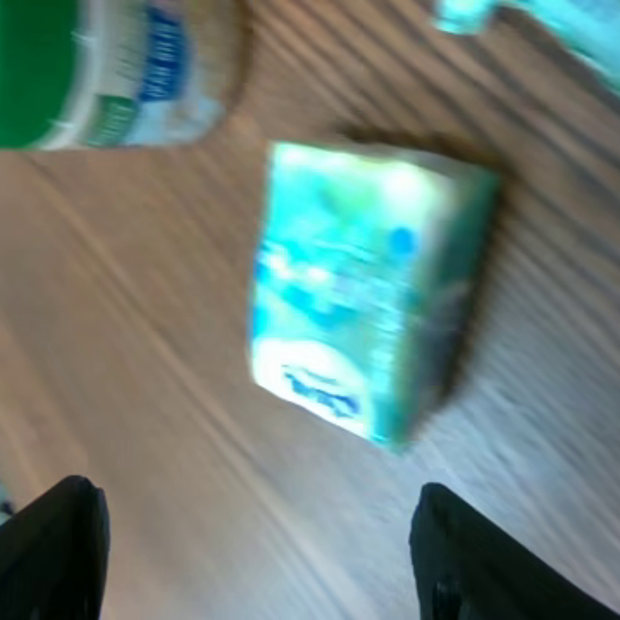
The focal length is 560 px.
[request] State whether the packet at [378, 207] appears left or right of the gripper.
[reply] right
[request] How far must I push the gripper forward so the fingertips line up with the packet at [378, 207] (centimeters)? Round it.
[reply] about 6 centimeters
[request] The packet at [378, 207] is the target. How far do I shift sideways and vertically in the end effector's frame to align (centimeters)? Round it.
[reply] right by 3 centimeters / up by 4 centimeters
